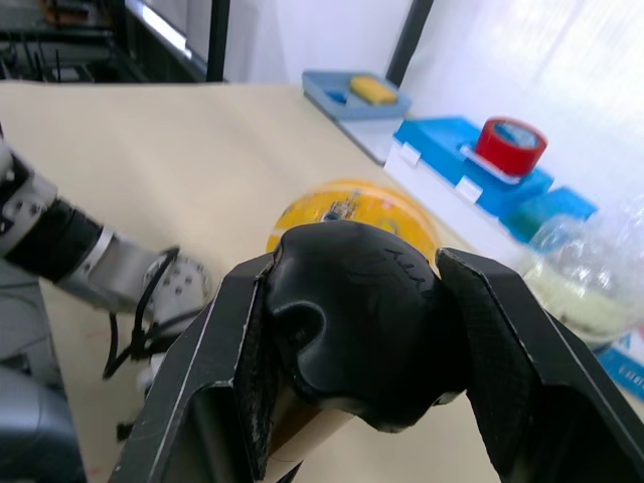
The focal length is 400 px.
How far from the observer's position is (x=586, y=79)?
700 millimetres

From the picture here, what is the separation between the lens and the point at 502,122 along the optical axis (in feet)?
2.014

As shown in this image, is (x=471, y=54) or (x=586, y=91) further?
(x=471, y=54)

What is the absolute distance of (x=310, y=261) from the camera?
0.078 metres

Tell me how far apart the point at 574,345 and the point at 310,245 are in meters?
0.049

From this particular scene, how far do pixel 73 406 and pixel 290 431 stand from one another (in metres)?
0.315

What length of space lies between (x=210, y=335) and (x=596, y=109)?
0.846 metres

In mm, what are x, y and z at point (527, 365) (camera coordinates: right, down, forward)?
(31, 19, 58)

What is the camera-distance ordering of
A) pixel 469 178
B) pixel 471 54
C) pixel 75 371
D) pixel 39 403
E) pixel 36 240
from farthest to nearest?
pixel 471 54, pixel 469 178, pixel 39 403, pixel 75 371, pixel 36 240

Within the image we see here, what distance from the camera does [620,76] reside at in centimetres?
66.1

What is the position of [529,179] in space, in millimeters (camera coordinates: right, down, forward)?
(310, -86, 587)

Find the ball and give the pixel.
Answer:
[352,205]

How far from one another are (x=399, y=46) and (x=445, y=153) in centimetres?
51.7

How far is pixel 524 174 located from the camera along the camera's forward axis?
23.11 inches

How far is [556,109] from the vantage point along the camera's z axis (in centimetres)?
74.6

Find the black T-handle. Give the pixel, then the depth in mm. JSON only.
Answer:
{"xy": [352, 321], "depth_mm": 71}

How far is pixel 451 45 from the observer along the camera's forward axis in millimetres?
889

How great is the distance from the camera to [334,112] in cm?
77.1

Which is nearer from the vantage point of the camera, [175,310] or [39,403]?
[175,310]
